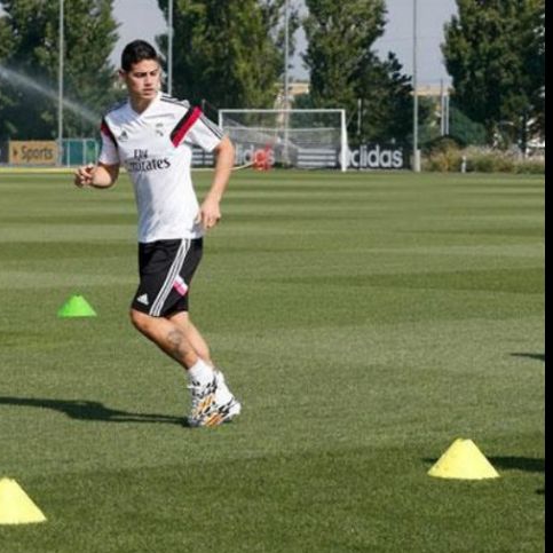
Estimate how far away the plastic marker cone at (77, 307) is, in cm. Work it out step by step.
Endpoints: (58, 313), (96, 313)
True size ≈ 32.8 cm
Size in the image = 96 - 58 = 38 px
Focal length ≈ 1930 px
Depth = focal length * true size / size in the image = 1930 * 32.8 / 38 = 1665.9 cm
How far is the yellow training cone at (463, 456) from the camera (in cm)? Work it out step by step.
Endpoints: (427, 474), (499, 474)
True size ≈ 30.0 cm
Size in the image = 499 - 427 = 72 px
Depth = focal length * true size / size in the image = 1930 * 30.0 / 72 = 804.2 cm
